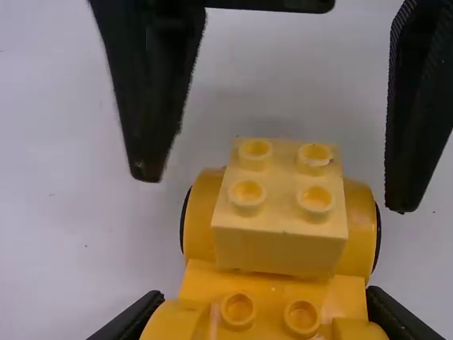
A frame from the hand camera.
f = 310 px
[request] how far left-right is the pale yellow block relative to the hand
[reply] 4 mm right
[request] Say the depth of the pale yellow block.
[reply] ~75 mm
